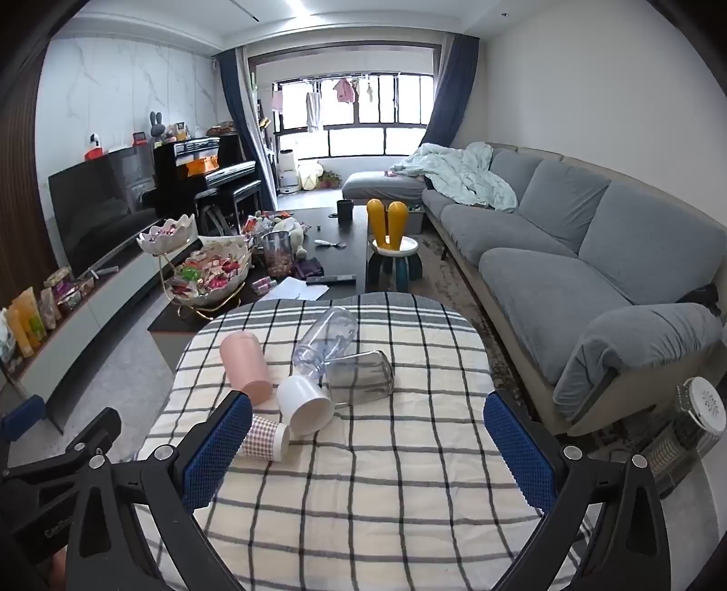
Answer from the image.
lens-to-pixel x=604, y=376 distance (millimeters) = 436
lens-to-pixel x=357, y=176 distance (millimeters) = 2613
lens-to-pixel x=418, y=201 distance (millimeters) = 2331
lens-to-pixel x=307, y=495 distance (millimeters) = 286
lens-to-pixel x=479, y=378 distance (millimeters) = 435
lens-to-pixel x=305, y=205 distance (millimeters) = 3518
